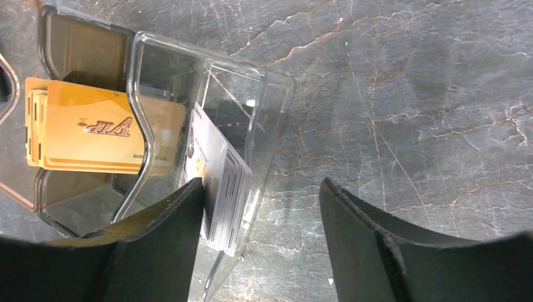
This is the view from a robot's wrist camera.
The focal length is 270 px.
### I need to know whether the whitish card printed VIP at (206, 141) is less than 60 millimeters from the hand's fingertips.
A: No B: Yes
B

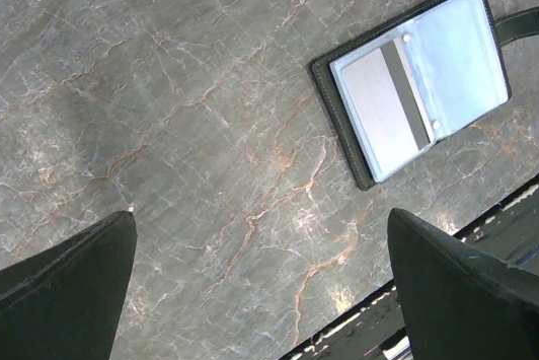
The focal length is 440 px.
### I need to know whether the card holder at (411, 80) is less than 300 millimeters from the hand's fingertips.
A: No B: Yes
B

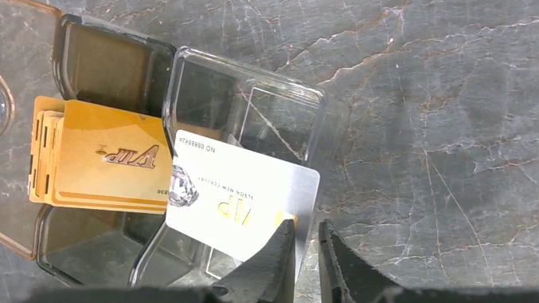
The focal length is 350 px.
### I need to know whether the whitish card printed VIP at (238, 190) is less than 20 millimeters from the hand's fingertips.
A: No B: Yes
A

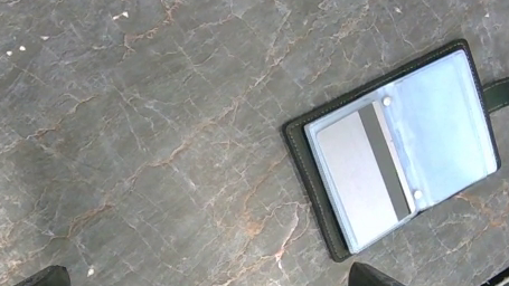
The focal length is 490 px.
### I need to know whether the card holder at (402, 137) is less than 500 millimeters from the hand's fingertips.
A: Yes B: No
A

